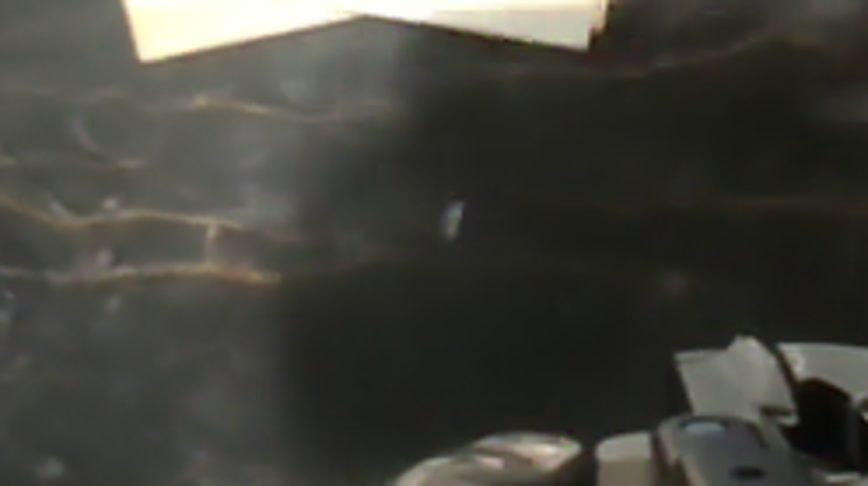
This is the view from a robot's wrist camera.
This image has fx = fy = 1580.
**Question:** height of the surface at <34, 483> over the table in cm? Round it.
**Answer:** Approximately 0 cm.

